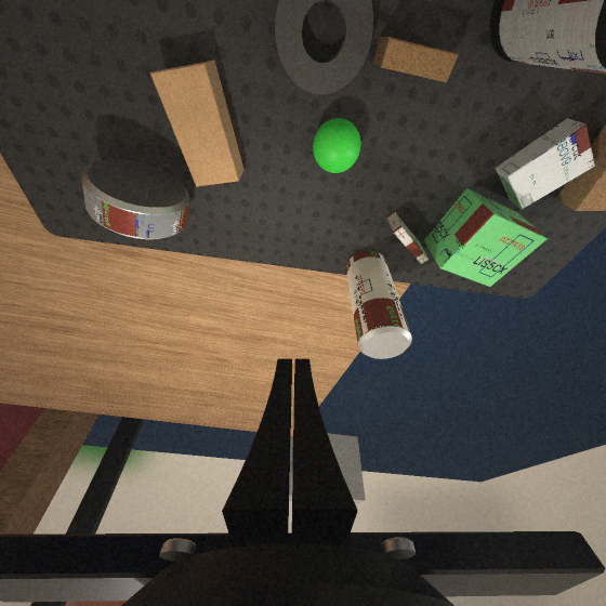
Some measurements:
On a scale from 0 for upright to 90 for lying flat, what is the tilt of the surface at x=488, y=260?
90 deg
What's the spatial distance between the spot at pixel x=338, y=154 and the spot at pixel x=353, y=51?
6.8 cm
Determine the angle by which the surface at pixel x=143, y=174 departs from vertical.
0 deg
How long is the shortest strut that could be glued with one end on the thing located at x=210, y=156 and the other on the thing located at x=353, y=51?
5.3 cm
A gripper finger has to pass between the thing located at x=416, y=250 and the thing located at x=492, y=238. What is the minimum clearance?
0.5 cm
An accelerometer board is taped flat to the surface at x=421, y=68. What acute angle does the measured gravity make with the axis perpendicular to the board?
1 deg
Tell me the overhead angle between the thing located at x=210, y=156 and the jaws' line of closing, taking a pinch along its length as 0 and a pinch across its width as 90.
80 deg
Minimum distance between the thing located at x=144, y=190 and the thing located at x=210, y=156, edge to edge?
1.4 cm
